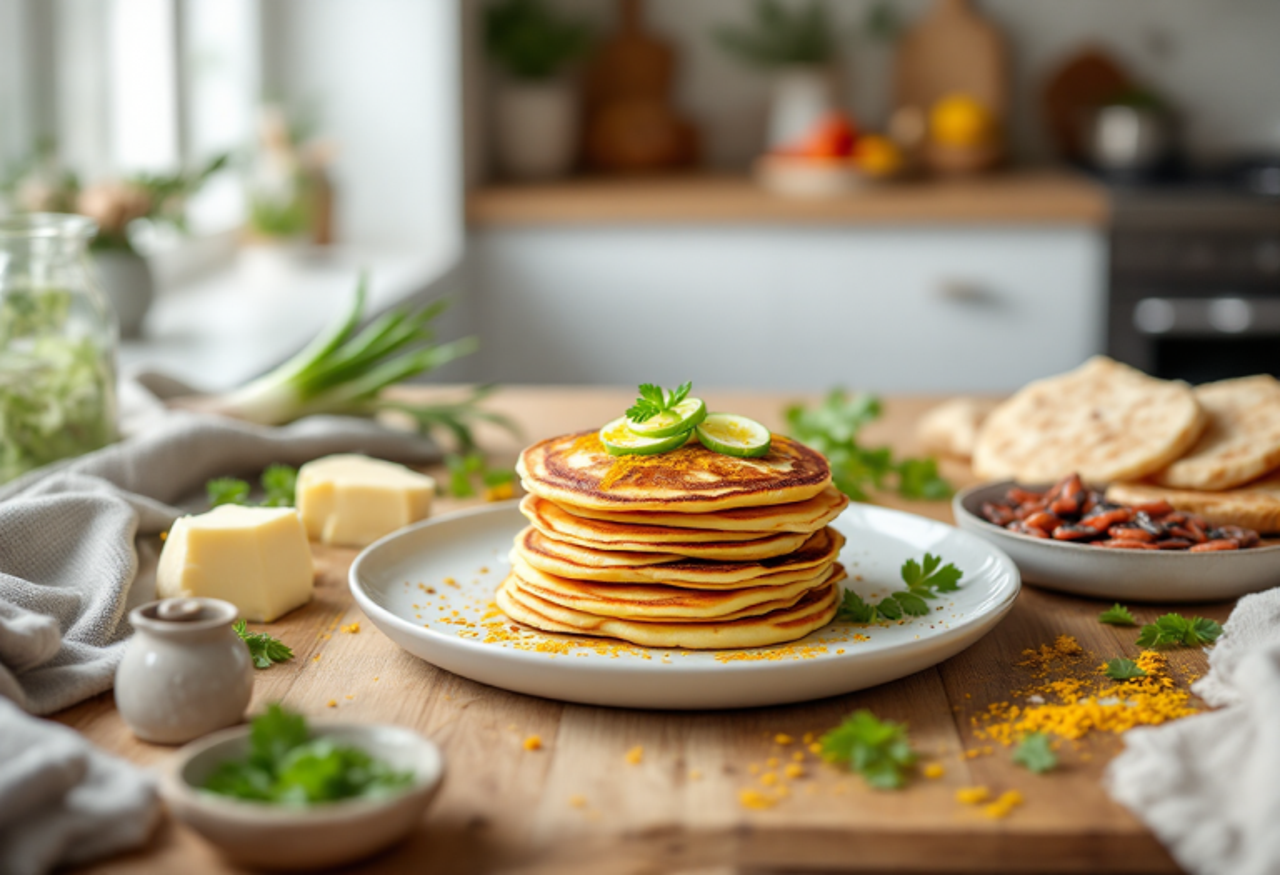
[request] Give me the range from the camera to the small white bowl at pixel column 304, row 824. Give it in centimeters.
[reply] 66.3 cm.
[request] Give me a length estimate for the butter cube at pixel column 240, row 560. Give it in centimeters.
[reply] Approximately 6.5 cm.
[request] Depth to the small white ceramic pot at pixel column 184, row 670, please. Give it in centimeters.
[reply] 75.1 cm.
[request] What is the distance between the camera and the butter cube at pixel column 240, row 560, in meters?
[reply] 0.883 m, roughly.
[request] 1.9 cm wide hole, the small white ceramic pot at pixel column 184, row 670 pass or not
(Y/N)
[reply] N
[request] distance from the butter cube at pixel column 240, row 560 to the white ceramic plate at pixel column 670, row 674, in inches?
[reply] They're about 8.6 in apart.
